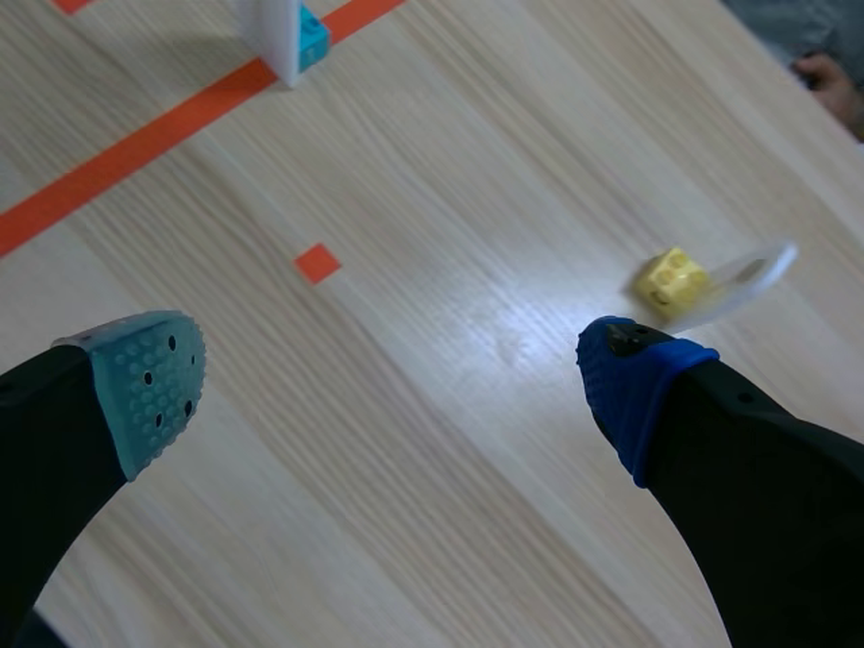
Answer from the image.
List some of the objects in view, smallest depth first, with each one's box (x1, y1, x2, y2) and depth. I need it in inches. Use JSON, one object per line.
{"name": "blue toy block", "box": [300, 5, 329, 73], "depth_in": 12.7}
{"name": "yellow toy block", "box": [634, 247, 710, 320], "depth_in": 13.5}

